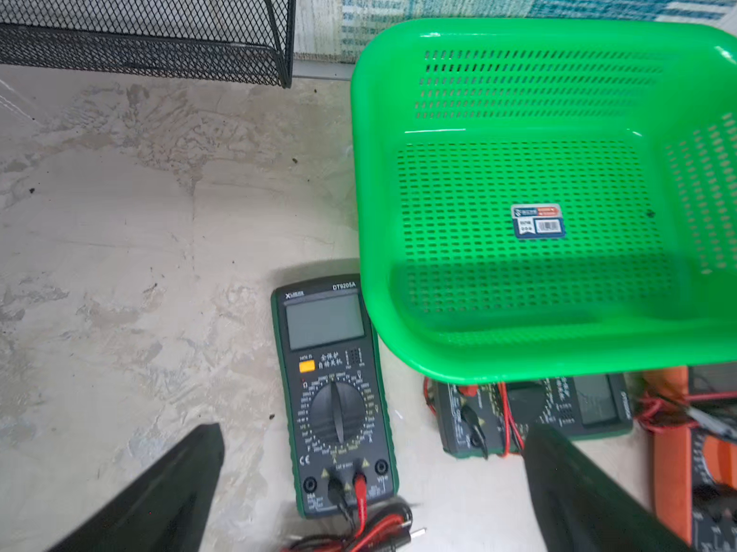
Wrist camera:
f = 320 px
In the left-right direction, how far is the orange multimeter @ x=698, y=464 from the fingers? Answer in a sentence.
Measured sideways from the fingers, the position of the orange multimeter @ x=698, y=464 is 25.8 centimeters right.

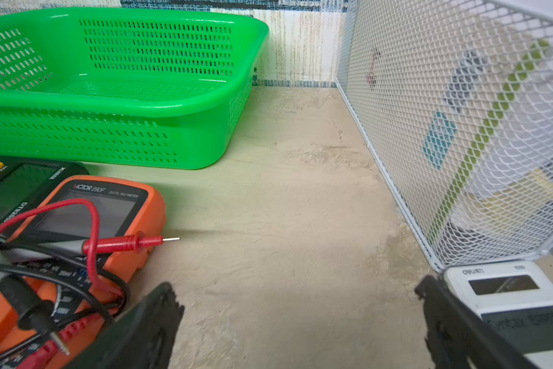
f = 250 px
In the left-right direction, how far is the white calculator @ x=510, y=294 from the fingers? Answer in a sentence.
Measured sideways from the fingers, the position of the white calculator @ x=510, y=294 is 15.0 centimeters right.

